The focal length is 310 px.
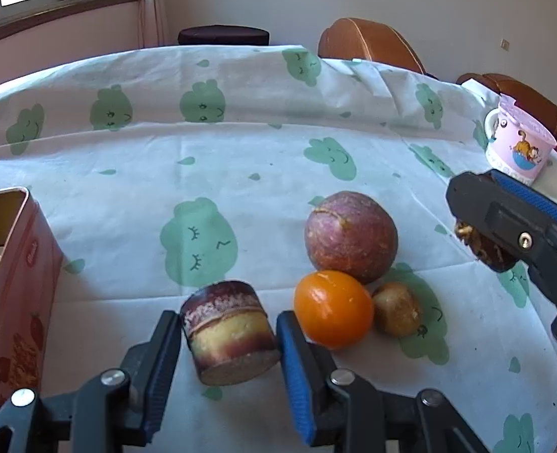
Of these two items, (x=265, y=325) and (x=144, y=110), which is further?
(x=144, y=110)

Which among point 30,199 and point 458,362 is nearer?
point 30,199

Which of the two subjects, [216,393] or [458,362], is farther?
[458,362]

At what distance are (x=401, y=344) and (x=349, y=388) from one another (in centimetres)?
8.4

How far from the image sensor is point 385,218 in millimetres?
146

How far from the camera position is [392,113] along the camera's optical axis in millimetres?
329

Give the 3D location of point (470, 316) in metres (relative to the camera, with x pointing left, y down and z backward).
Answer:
(-0.125, 0.054, -0.162)

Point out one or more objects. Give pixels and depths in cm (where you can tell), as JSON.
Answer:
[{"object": "purple passion fruit", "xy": [350, 236], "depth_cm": 13.8}, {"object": "small brown fruit", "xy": [396, 309], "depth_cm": 13.5}, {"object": "pink cartoon cup", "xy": [519, 147]}, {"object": "pink tin", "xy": [35, 250], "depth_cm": 11.5}]

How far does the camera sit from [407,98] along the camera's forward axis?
340 mm

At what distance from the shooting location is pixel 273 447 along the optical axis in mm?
100

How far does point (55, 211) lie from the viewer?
0.559ft

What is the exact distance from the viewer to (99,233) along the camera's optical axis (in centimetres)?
16.4

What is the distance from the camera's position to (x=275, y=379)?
0.399 ft

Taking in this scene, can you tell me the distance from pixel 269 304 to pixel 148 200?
10.8 cm

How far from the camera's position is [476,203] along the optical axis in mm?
98

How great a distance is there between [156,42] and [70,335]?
2.27 m

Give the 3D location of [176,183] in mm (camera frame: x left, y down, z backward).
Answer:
(71, -31, -207)

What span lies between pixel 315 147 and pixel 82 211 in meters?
0.20
